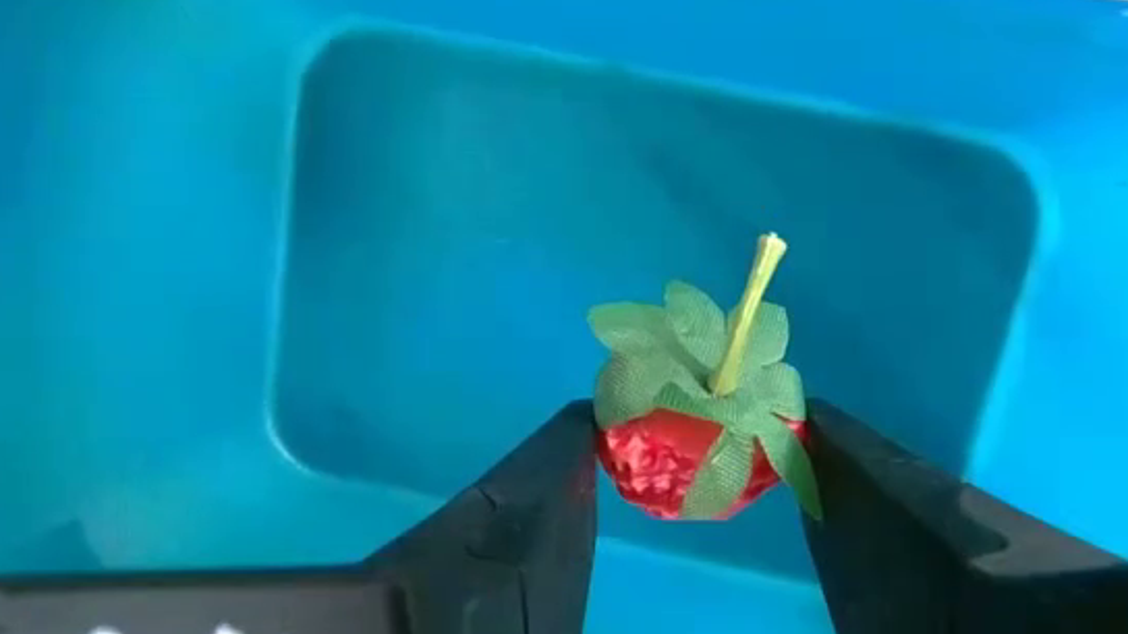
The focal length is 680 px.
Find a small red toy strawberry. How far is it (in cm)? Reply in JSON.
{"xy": [699, 392], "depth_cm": 9.6}
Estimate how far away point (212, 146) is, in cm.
13.1
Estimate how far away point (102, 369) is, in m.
0.117
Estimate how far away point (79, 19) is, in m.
0.101
